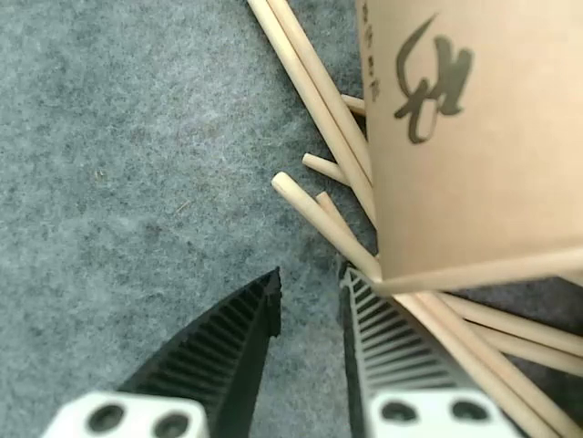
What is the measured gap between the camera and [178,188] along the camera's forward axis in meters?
0.143

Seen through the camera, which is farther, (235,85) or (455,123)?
(235,85)

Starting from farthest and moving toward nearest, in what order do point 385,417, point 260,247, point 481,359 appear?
1. point 260,247
2. point 481,359
3. point 385,417

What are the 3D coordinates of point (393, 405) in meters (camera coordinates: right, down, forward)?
(0.016, 0.030, 0.067)

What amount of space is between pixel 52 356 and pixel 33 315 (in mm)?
16

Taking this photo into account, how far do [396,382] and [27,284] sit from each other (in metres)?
0.138

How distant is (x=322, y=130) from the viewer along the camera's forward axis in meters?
0.132

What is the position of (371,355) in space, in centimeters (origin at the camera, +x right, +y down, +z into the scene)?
(1.6, 2.7, 8.2)

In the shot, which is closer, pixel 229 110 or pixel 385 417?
pixel 385 417

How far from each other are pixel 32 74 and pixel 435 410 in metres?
0.174

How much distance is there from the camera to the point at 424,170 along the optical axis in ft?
0.234

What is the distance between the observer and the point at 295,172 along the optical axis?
0.449 ft

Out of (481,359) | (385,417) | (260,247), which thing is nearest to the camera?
(385,417)

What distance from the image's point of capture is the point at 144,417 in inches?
2.66

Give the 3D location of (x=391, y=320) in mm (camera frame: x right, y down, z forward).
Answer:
(22, 23, 92)

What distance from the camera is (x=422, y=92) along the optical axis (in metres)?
0.072

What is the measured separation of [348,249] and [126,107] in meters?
0.094

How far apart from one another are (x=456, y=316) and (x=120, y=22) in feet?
0.498

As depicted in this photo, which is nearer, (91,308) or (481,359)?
(481,359)

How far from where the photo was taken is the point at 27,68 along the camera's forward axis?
0.157 metres

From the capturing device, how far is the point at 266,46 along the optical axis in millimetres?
142

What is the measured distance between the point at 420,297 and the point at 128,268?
3.82 inches

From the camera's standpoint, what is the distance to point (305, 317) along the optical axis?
0.133 metres
